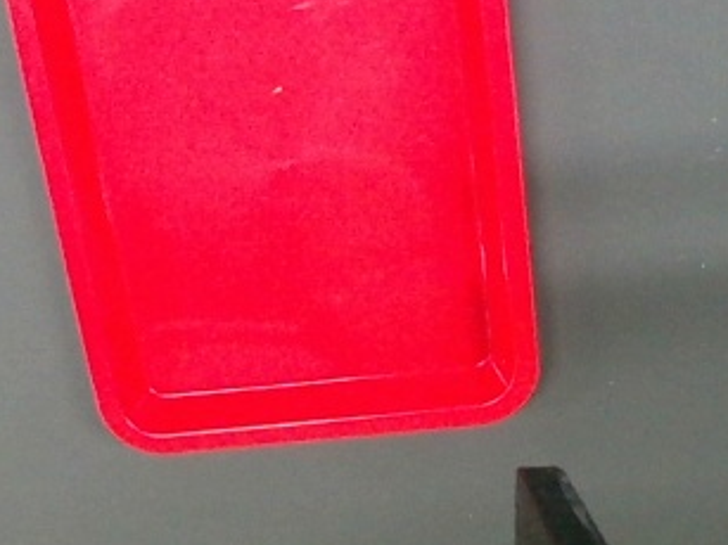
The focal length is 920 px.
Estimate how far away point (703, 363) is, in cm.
55.2
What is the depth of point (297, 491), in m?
0.595
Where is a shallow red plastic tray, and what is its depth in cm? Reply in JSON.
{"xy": [266, 55], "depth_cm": 52.2}
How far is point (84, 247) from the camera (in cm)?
53.8
